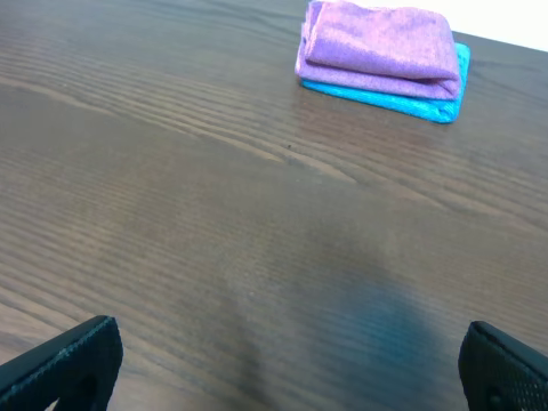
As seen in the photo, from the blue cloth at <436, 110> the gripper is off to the left.
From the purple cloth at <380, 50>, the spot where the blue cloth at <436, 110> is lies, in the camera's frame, 2.3 inches right, 1.9 inches down and 0.7 inches forward.
